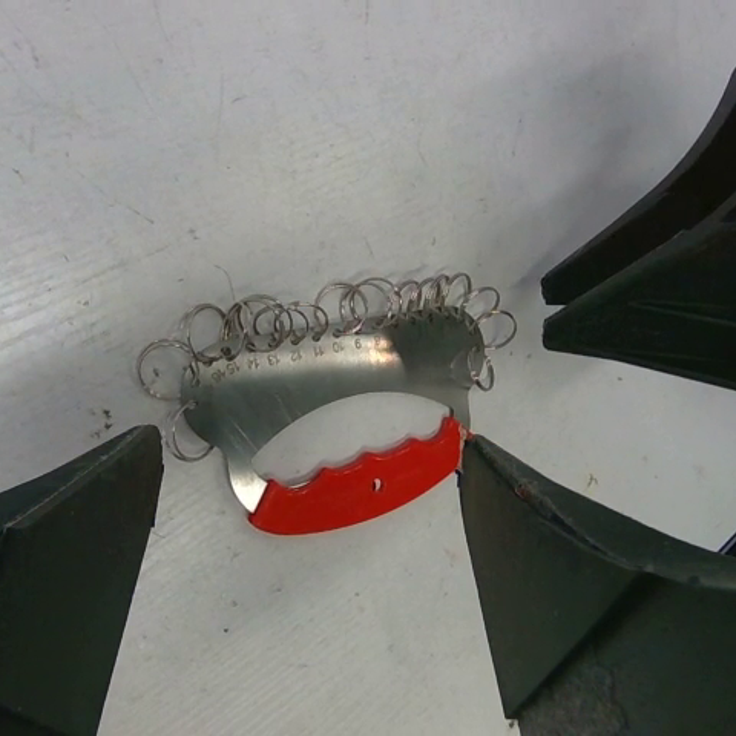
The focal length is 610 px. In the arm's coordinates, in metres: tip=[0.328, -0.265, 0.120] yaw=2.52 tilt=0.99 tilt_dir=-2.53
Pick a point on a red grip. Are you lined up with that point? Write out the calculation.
Red grip: at (359, 491)
Going straight down, the gripper lands at: (204, 423)
Offset right in the picture ≈ 0.070 m
Offset up in the picture ≈ -0.031 m
Picture right, in the arm's axes = (cos(yaw), sin(yaw)) = (cos(2.52), sin(2.52)) = (-0.813, 0.582)
Picture up, in the arm's axes = (-sin(yaw), cos(yaw)) = (-0.582, -0.813)
Move = offset right × picture right + offset up × picture up = 0.070 × (-0.813, 0.582) + (-0.031) × (-0.582, -0.813) = (-0.039, 0.066) m
New position = tip + move = (0.328, -0.265) + (-0.039, 0.066) = (0.289, -0.199) m
Length of the move = √((-0.039)² + 0.066²) = 0.077 m
Lined up (within 0.02 m)? 0.077 ≥ 0.02, so no
